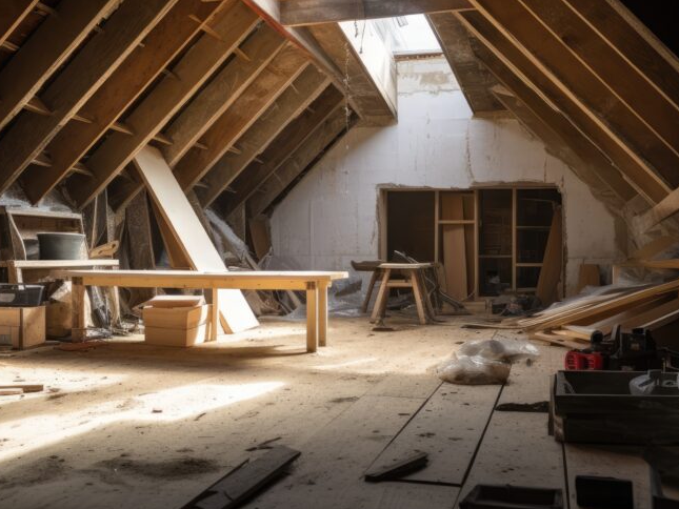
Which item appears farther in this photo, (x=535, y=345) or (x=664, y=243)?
(x=664, y=243)

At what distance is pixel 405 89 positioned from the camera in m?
10.8

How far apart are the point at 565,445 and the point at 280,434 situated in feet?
3.78

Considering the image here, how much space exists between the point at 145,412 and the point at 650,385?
7.53 feet

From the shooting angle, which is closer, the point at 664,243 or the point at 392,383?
the point at 392,383

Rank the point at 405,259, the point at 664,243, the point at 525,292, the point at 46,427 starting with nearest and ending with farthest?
the point at 46,427
the point at 664,243
the point at 405,259
the point at 525,292

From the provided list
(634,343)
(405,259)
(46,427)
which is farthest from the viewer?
(405,259)

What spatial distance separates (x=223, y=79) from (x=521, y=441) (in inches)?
229

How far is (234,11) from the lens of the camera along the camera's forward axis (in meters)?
6.89

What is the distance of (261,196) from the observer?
11028mm

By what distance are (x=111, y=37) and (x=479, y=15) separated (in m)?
3.01

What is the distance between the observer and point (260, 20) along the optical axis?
7.27 metres

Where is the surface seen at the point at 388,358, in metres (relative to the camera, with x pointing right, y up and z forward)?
(0.36, -0.77, 5.72)

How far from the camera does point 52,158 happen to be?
7.13 metres

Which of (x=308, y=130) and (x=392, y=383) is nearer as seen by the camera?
(x=392, y=383)

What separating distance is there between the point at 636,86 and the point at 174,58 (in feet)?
13.5

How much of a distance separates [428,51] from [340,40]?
3.26 meters

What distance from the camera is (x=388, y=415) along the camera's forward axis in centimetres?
363

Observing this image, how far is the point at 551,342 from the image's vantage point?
6487 mm

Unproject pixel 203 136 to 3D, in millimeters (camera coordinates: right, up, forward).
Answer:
(-1605, 1399, 8888)

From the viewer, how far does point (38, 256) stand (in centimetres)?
699

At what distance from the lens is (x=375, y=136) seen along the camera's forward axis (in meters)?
10.9

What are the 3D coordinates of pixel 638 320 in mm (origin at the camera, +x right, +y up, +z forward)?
(2204, -484, 5802)
